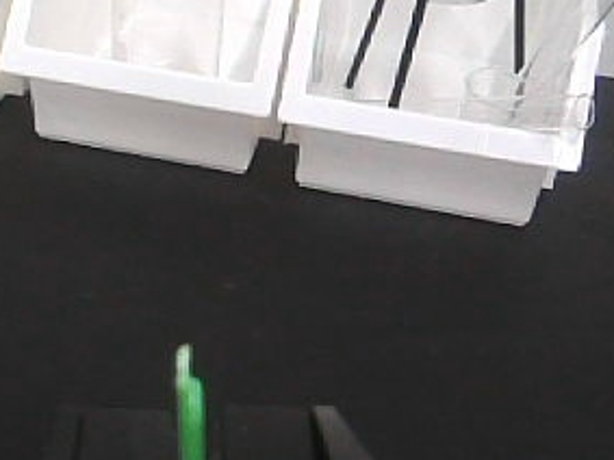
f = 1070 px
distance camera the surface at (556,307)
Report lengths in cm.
55.2
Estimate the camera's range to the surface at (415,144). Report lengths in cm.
56.3
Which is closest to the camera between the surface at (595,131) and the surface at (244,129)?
surface at (244,129)
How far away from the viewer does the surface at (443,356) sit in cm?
51.0
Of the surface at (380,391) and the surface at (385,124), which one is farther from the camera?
surface at (385,124)
